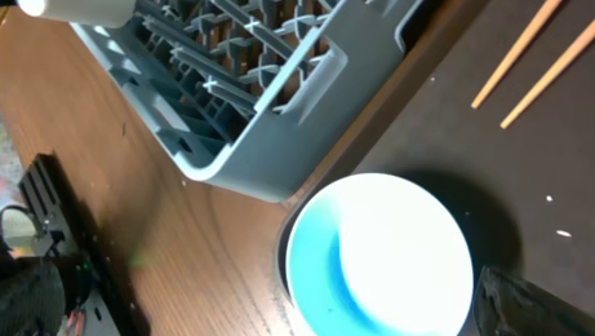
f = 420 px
For this photo, is the spot at column 83, row 292 or the spot at column 35, row 65 closer to the camera? Return JSON.
Answer: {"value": "spot at column 83, row 292"}
please estimate depth for the spot at column 447, row 237
Answer in centimeters. Return JSON.
Answer: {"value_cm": 26.3}
What's the camera's distance to the spot at column 448, row 181 in centimeters? Return JSON.
Answer: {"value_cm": 30.2}
what's the real distance the spot at column 87, row 278 to the spot at column 35, row 65
Answer in centimeters. Return JSON.
Answer: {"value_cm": 39.2}
